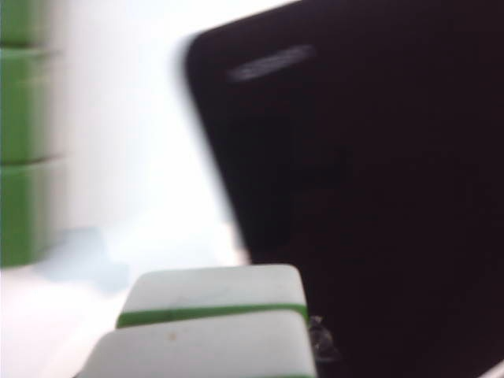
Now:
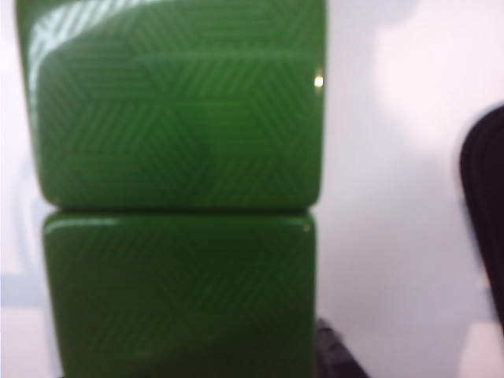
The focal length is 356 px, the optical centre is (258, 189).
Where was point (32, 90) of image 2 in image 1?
out of view
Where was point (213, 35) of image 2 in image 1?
out of view
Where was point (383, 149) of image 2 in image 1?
[108, 58]
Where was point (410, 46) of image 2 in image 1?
out of view
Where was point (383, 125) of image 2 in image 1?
[105, 42]
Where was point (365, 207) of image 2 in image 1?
[101, 98]
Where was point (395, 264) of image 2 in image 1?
[128, 137]
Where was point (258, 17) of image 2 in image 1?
out of view
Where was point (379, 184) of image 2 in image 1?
[109, 82]
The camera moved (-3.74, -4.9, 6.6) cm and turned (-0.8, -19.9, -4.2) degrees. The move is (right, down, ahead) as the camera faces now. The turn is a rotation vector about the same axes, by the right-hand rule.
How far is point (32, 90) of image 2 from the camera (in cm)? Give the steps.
Same point in image 1: out of view, so can't triangulate
Depth ~ 5.0 cm
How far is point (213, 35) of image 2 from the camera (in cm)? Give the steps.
Same point in image 1: out of view, so can't triangulate
Depth ~ 4.8 cm
